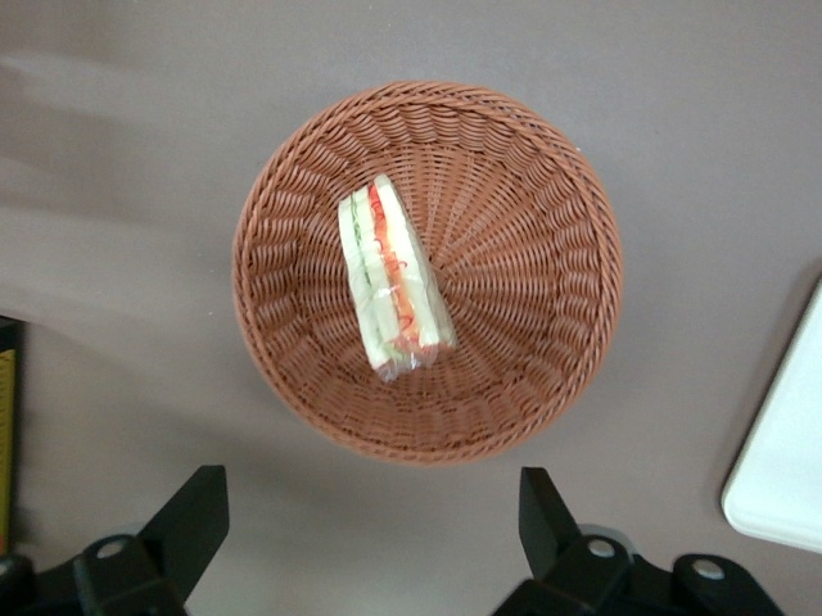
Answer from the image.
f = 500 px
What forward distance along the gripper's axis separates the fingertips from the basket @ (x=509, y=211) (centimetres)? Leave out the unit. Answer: 25.1
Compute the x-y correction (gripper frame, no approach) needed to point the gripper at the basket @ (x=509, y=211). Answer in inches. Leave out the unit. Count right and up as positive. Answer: [+3.5, +3.7]
